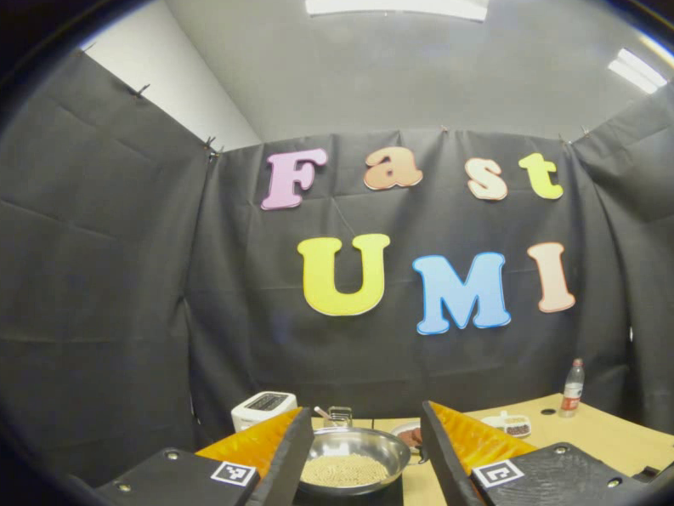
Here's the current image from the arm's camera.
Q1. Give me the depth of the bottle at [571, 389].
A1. About 0.520 m.

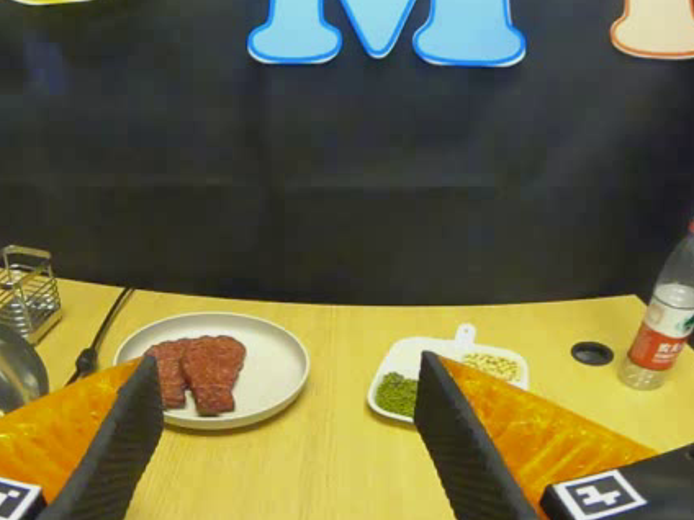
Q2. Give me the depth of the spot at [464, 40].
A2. About 0.595 m.

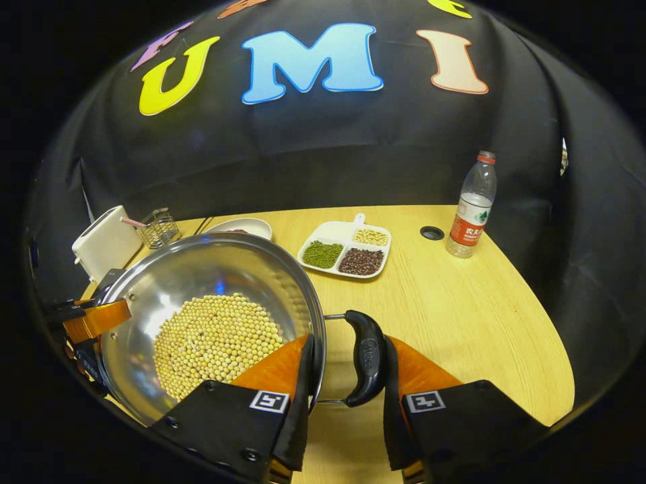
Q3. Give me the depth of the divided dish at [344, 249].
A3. About 0.402 m.

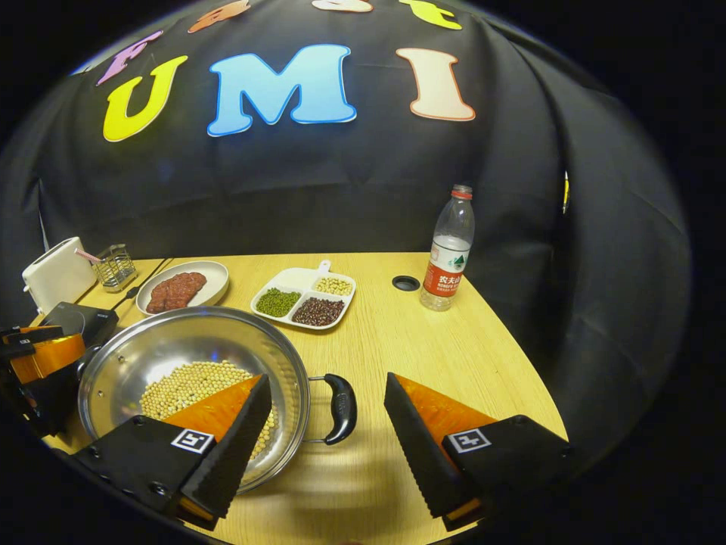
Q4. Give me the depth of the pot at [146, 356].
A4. About 0.209 m.

